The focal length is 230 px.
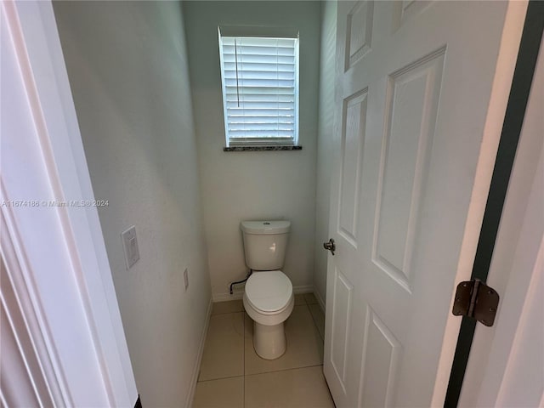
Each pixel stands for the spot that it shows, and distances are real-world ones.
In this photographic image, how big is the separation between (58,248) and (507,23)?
32.2 inches

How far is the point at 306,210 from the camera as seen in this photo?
1.97 metres

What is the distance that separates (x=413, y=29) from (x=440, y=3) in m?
0.08

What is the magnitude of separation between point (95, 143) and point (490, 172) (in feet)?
2.97

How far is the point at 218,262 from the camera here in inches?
79.5

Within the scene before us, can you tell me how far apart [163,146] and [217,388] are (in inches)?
55.4

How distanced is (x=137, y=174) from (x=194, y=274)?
90cm

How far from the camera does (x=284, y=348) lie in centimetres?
159

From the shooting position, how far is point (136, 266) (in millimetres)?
769

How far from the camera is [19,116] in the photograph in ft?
0.95

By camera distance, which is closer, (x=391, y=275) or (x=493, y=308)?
(x=493, y=308)

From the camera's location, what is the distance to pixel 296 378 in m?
1.41

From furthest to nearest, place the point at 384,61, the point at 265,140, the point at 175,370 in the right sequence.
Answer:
the point at 265,140, the point at 175,370, the point at 384,61

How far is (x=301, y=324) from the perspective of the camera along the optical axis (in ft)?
6.04

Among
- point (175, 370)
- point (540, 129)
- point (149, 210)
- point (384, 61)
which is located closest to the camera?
point (540, 129)

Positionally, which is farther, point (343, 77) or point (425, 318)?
point (343, 77)

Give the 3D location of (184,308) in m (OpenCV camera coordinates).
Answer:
(-0.48, 0.57, 1.25)

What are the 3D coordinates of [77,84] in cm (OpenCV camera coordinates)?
(-45, -28, 53)

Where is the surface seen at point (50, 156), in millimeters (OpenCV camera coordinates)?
(-313, -67, 323)

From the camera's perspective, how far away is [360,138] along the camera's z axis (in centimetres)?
86

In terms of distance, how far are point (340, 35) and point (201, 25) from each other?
3.66 feet

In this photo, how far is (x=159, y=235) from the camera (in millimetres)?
975
